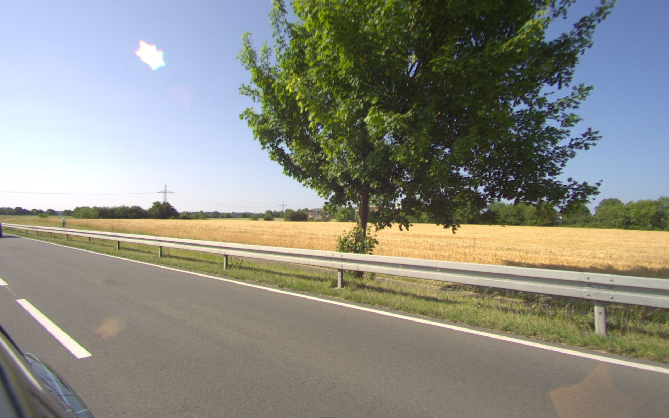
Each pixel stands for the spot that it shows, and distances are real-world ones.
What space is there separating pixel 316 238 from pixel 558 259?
15.3 meters

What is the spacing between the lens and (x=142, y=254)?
13121mm

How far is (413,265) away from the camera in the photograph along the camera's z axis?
600 inches

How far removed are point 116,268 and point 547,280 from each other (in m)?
14.1

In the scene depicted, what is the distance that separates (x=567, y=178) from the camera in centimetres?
833

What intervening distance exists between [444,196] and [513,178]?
5.72 ft

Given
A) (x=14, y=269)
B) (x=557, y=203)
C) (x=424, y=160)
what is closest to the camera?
(x=424, y=160)

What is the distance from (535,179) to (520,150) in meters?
0.78

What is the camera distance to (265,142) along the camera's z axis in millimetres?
9048

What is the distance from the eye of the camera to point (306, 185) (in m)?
12.4

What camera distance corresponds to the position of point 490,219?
9.15m

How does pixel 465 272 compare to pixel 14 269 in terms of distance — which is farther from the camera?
pixel 465 272

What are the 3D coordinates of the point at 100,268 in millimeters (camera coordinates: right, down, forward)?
(-6523, 1682, 9932)

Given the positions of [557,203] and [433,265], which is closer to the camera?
[557,203]

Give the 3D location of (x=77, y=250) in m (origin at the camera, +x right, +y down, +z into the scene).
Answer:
(-11.01, 1.82, 15.18)

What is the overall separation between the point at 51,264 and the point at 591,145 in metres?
15.5

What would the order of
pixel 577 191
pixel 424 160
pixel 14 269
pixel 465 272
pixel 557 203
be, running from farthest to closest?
pixel 465 272 > pixel 14 269 > pixel 557 203 > pixel 577 191 > pixel 424 160

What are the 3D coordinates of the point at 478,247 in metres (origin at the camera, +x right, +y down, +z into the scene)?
(9.44, 2.42, 21.98)

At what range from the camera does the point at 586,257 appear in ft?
55.7

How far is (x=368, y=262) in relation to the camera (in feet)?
54.7

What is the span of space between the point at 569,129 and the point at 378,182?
389 centimetres

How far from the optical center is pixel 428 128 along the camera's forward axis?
668 centimetres

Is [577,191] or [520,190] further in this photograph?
[520,190]
